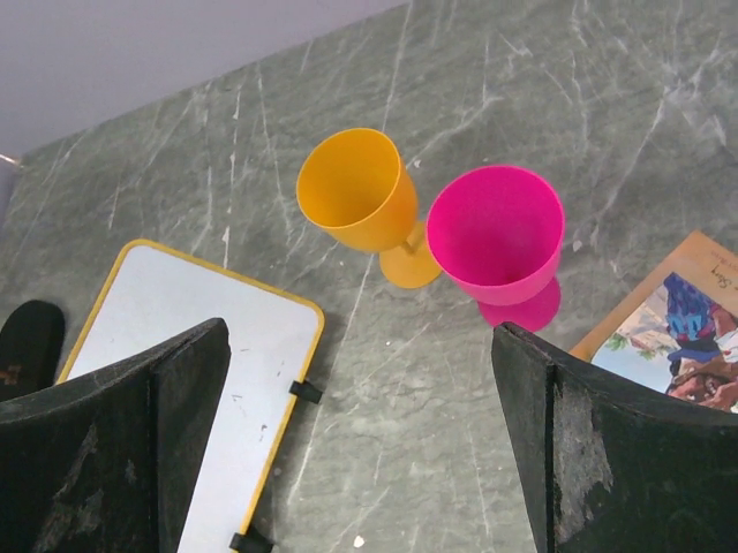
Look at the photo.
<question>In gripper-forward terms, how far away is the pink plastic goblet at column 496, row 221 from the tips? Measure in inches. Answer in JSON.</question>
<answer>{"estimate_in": 6.2}</answer>
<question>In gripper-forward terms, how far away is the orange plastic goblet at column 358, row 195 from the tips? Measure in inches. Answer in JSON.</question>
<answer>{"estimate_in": 8.7}</answer>
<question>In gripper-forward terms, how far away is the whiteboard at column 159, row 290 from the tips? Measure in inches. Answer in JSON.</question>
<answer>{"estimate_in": 7.2}</answer>
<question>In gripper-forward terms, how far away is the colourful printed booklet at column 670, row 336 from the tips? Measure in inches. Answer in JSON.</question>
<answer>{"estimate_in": 4.2}</answer>
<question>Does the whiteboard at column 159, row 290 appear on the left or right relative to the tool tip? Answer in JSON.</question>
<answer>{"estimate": "left"}</answer>
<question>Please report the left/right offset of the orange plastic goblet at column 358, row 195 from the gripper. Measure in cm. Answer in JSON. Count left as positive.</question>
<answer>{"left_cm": 1.5}</answer>
